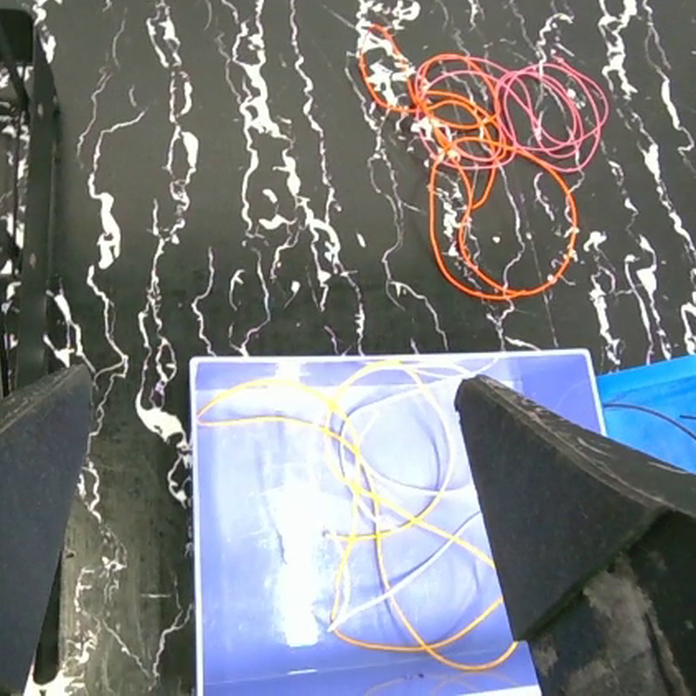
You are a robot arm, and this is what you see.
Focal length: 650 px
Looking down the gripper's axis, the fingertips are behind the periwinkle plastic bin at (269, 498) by 3 inches.
